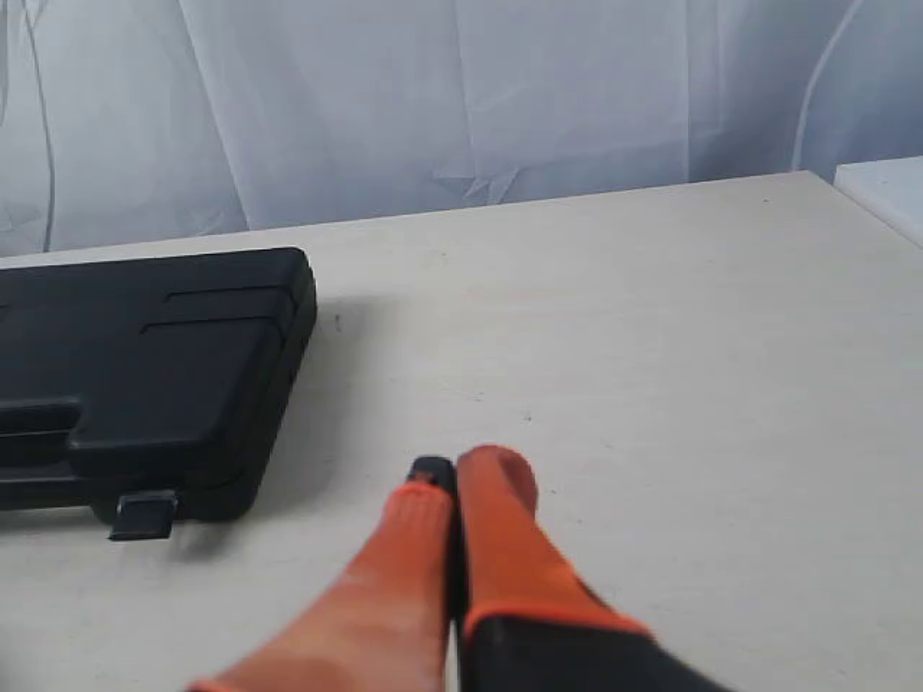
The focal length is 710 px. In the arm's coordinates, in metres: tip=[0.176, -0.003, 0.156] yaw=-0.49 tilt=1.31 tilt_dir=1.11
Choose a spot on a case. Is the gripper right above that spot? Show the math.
Case: pixel (144, 375)
Where the gripper would land: below the picture
Offset right in the picture ≈ -0.183 m
Offset up in the picture ≈ 0.218 m
Picture right, in the arm's axes = (cos(yaw), sin(yaw)) = (cos(-0.49), sin(-0.49)) = (0.882, -0.471)
Picture up, in the arm's axes = (-sin(yaw), cos(yaw)) = (0.471, 0.882)
Move = offset right × picture right + offset up × picture up = -0.183 × (0.882, -0.471) + 0.218 × (0.471, 0.882) = (-0.059, 0.278) m
Target = tip + move = (0.176, -0.003) + (-0.059, 0.278) = (0.117, 0.275) m
Length of the move = √((-0.059)² + 0.278²) = 0.284 m
Lined up (within 0.02 m)? 0.284 ≥ 0.02, so no
